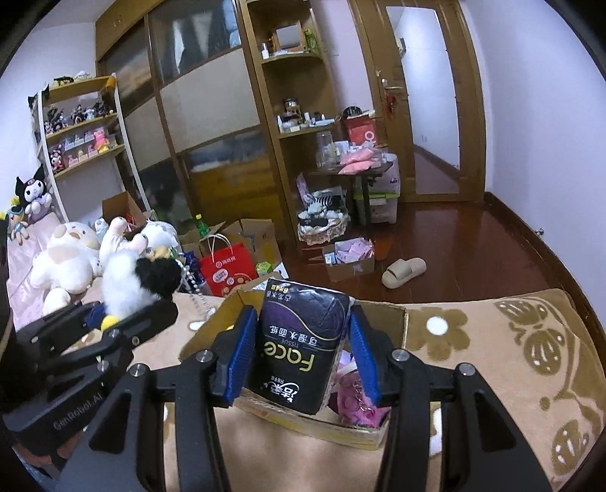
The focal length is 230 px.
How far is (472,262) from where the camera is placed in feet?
3.41

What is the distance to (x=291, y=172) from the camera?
126.6 cm

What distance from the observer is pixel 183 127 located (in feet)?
3.83

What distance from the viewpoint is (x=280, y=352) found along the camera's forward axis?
10.5 centimetres

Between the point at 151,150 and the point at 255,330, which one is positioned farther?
the point at 151,150

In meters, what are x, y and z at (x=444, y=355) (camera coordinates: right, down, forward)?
(0.202, 0.148, 0.262)

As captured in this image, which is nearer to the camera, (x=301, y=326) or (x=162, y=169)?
(x=301, y=326)

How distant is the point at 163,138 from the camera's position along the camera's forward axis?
4.038ft

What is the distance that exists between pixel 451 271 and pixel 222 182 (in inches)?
57.45

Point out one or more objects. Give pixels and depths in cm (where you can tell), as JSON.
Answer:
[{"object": "pink plush", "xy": [352, 401], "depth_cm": 14.7}, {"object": "box", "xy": [383, 314], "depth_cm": 25.2}, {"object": "black tissue pack", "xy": [303, 340], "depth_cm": 10.3}, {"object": "slipper", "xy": [403, 271], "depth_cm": 98.4}, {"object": "beige flowered blanket", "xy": [511, 359]}]

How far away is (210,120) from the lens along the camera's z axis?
1.12m

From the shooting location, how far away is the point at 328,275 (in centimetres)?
112.3

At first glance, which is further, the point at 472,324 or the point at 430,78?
the point at 430,78

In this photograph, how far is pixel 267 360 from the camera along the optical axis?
0.10 m

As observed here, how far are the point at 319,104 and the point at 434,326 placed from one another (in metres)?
1.32

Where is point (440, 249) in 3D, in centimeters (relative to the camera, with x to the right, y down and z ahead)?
(80.8, -1.1, 119.6)

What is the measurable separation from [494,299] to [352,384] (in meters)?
0.34

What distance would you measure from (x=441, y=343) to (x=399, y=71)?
1764 mm
